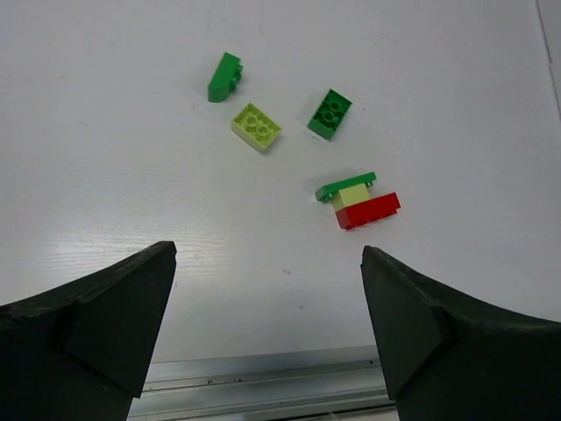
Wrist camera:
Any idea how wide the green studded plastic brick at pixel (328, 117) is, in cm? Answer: 3.2 centimetres
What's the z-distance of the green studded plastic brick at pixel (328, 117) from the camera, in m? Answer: 0.400 metres
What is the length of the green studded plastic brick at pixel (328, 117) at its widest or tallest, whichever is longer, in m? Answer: 0.053 metres
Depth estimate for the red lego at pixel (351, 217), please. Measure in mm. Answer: 364 millimetres
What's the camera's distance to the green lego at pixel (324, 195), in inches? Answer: 14.5 inches
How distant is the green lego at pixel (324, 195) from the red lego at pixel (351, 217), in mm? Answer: 37 millimetres
